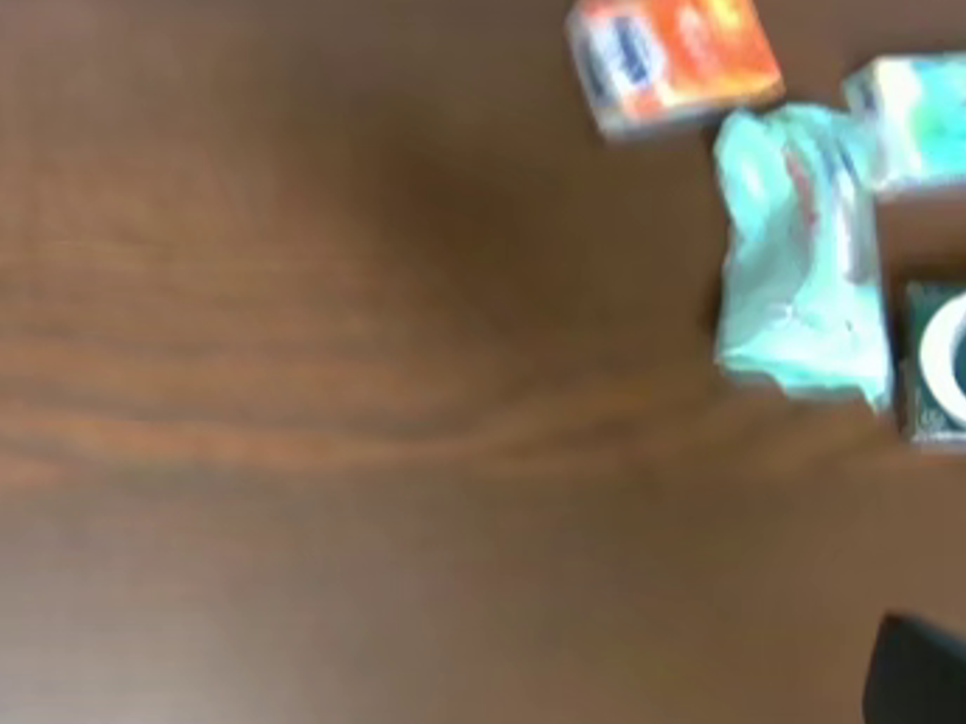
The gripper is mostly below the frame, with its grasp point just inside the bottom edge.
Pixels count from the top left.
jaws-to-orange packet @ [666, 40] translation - right 117 millimetres / up 45 millimetres / forward 322 millimetres
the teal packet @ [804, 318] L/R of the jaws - right
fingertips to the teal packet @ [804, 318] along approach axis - 256 millimetres
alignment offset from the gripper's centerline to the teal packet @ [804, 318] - right 163 millimetres / down 51 millimetres
